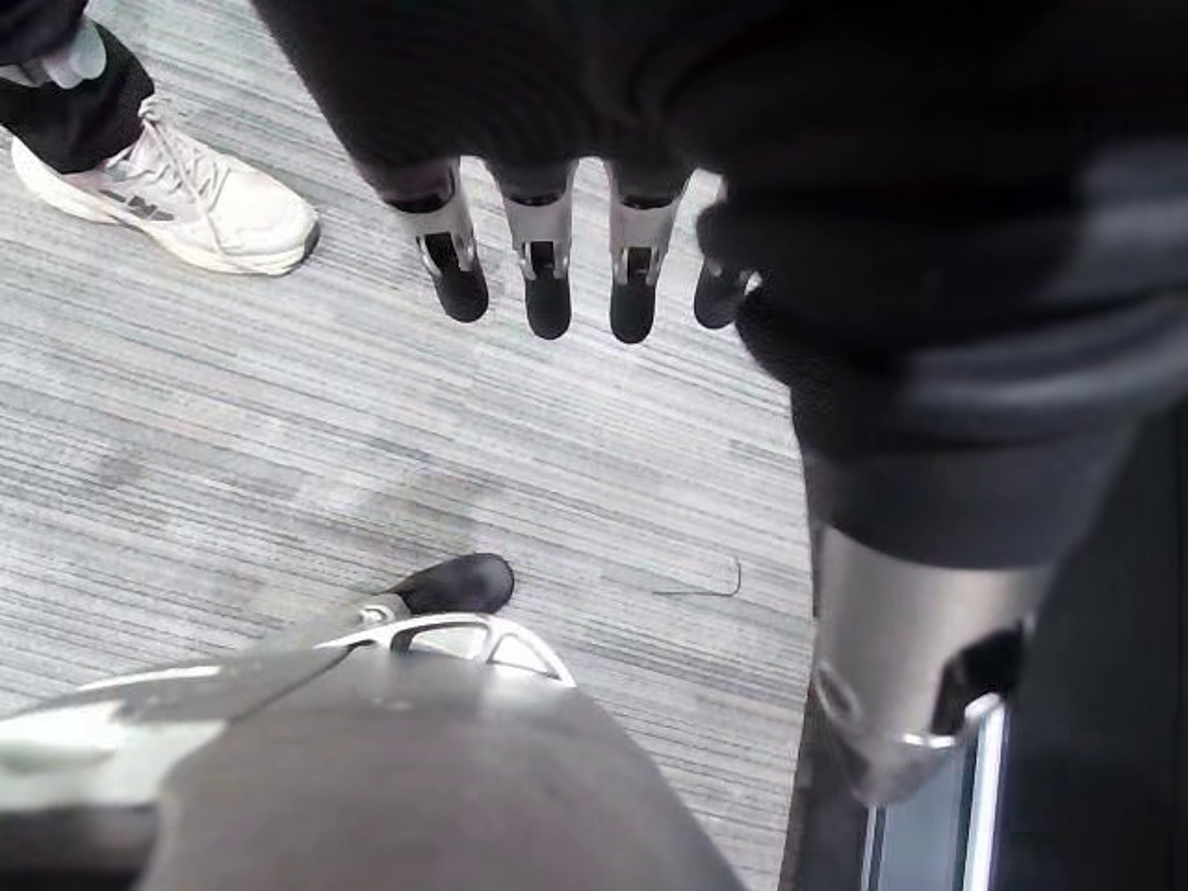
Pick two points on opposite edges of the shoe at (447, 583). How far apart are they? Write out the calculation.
Actual span ≈ 11.0 cm
Edges: (400, 583), (513, 583)
Apparent span = 513 - 400 = 113 px
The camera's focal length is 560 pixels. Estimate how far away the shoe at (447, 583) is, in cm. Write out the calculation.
Depth = focal length × actual span / apparent span = 560 × 11.0 / 113 = 54.5 cm
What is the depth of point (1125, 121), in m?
0.04
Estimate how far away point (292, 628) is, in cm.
53.9
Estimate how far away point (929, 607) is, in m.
0.07
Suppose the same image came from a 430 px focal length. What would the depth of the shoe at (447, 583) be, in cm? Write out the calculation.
Depth = focal length × actual span / apparent span = 430 × 11.0 / 113 = 41.9 cm
